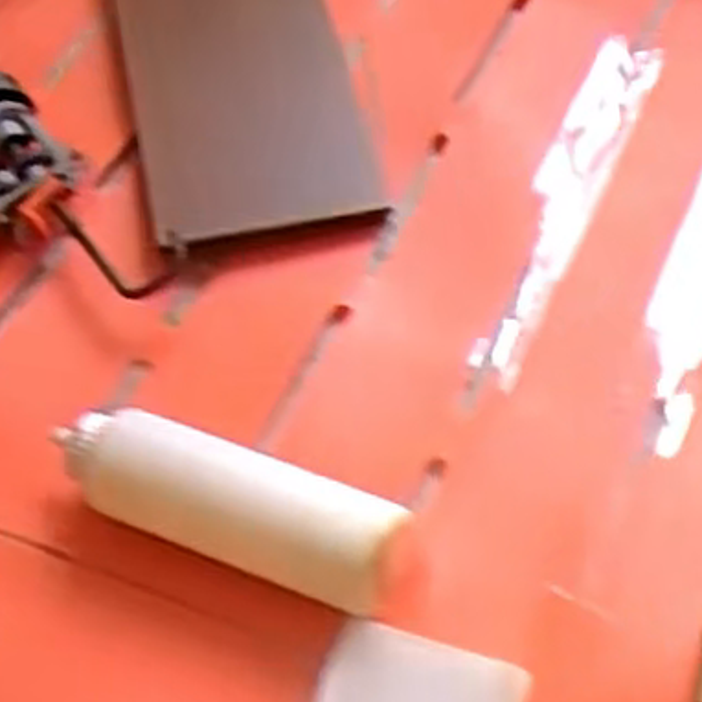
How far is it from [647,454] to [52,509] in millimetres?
345

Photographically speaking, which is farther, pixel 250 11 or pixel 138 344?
pixel 250 11

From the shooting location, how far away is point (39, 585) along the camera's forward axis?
0.74 m

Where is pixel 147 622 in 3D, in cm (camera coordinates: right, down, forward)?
(-10.9, 14.6, 71.5)

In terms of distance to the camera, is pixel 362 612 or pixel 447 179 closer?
pixel 362 612

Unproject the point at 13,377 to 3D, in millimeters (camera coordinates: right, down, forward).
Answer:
(-208, 17, 831)

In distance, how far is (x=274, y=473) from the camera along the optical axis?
713mm

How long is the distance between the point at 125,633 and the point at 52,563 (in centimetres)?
6.5

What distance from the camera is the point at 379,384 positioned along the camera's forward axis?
804 mm

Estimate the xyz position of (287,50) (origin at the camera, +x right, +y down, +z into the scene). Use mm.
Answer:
(-48, -233, 1023)

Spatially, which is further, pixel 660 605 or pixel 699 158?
pixel 699 158

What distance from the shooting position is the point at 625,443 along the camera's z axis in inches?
30.03

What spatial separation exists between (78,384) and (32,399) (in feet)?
0.10

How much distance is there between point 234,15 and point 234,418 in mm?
381

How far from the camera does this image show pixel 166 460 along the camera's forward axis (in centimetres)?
72.1

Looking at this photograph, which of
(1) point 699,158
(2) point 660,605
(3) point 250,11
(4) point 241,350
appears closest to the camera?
(2) point 660,605

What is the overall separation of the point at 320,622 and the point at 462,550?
0.286ft

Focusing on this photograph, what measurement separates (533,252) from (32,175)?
0.33 meters

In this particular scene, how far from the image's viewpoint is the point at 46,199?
2.848 feet

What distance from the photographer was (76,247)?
0.86m

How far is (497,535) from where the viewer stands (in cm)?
72.4

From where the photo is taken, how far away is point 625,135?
961 millimetres

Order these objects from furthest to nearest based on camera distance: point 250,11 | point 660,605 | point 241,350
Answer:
point 250,11, point 241,350, point 660,605
